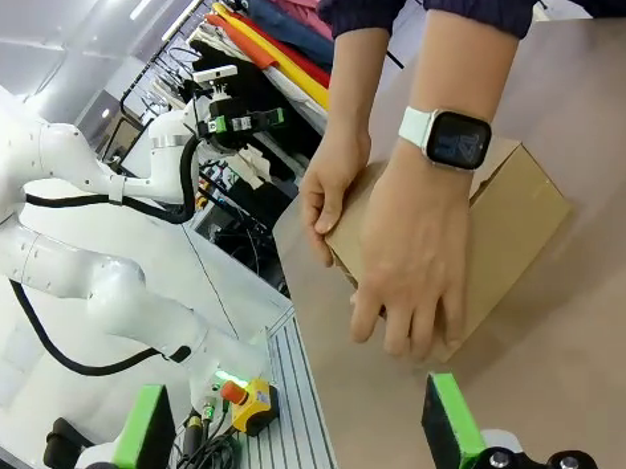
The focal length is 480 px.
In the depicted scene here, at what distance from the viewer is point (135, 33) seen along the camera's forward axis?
16.865 feet

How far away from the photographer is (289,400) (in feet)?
2.728

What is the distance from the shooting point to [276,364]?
3.124 ft

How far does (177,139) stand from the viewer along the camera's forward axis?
0.817 meters

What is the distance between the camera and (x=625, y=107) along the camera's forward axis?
1.276 ft

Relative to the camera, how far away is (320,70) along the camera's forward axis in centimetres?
190.9

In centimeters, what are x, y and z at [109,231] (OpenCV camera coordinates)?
(-83.1, -1.8, 185.4)

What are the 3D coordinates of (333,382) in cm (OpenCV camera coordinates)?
(2.4, 16.7, 52.7)

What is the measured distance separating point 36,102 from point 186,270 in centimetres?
301.0

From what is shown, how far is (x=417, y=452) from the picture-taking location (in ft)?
1.184

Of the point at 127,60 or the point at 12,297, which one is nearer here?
the point at 12,297

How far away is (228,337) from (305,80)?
1.251 m

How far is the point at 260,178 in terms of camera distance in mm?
2077

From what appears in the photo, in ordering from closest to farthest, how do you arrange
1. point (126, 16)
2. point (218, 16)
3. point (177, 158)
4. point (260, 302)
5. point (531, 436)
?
point (531, 436) < point (177, 158) < point (218, 16) < point (260, 302) < point (126, 16)

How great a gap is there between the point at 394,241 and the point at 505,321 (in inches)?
4.88

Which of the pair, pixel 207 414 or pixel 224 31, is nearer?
pixel 207 414

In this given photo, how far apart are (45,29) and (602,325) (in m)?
3.843

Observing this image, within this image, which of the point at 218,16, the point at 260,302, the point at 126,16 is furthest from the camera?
the point at 126,16

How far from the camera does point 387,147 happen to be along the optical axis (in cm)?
82.4

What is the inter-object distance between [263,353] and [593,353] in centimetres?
79.0

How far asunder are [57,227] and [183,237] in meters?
0.548

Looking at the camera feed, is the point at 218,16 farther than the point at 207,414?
Yes

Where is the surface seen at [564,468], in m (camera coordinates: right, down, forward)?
(0.061, 0.056, 0.096)
